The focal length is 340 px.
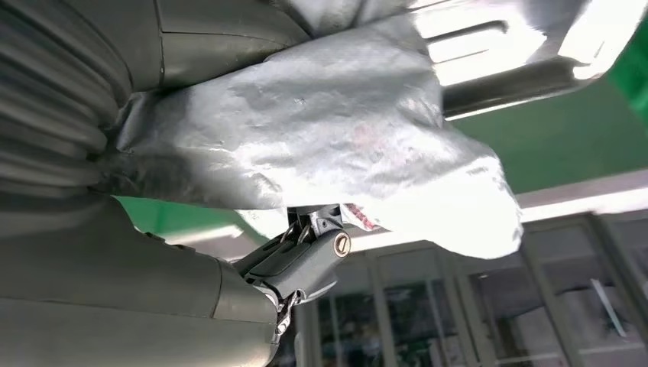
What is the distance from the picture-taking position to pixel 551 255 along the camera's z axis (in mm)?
1732

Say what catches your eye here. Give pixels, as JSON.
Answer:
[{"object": "package", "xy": [337, 130]}]

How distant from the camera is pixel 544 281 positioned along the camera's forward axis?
1.715 m
